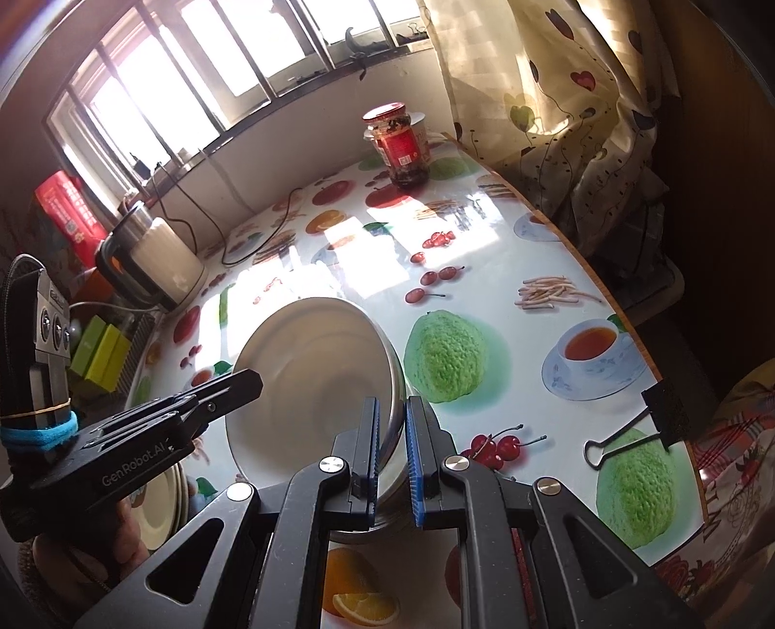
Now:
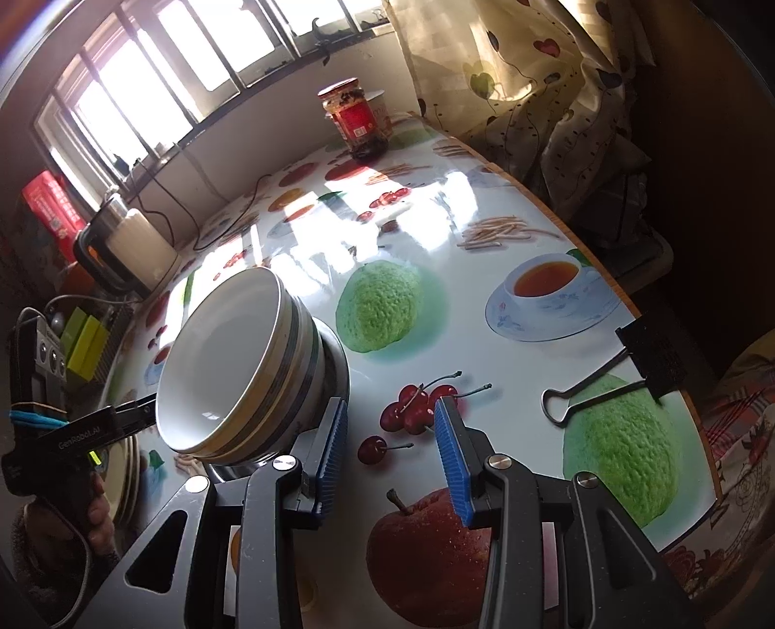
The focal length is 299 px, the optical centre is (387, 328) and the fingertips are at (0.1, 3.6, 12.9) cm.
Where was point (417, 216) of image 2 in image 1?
[474, 265]
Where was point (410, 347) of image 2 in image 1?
[479, 401]
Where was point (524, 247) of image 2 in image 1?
[573, 310]
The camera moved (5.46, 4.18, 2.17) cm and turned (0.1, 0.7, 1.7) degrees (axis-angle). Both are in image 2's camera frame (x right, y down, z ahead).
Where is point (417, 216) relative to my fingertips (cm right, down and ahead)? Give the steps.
In image 1: (474, 265)
Lens distortion: small
With the camera's turn undone = (474, 265) rotated by (-0.1, -0.7, -1.7) degrees = (468, 263)
Parallax in x = 468 − 417 = 51 px
Pixels from centre = 468 − 387 = 81 px
Depth = (focal length × move right − pixels from centre × move ahead) / parallax = (299 × 5.46 − 81 × 2.17) / 51 = (1632.54 − 175.77) / 51 = 1456.77 / 51 = 28.6 cm
Right of the camera ≈ 3.1 cm
Down from the camera ≈ -11.5 cm
From the fingertips = (right, down, depth) − fingertips = (3.1, -11.5, 28.6) − (0.1, 3.6, 12.9) = (3.0, -15.1, 15.7) cm
Between the fingers? no
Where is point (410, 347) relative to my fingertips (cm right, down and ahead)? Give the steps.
In image 1: (479, 401)
Lens distortion: too large to triangulate
Depth ≈ 19.7 cm
Right of the camera = (x − centre x) × depth / focal length = (410 − 387) × 19.7 / 299 = 1.5 cm
Down from the camera = (y − centre y) × depth / focal length = (347 − 328) × 19.7 / 299 = 1.3 cm
From the fingertips = (right, down, depth) − fingertips = (1.5, 1.3, 19.7) − (0.1, 3.6, 12.9) = (1.4, -2.3, 6.8) cm
Between the fingers? no
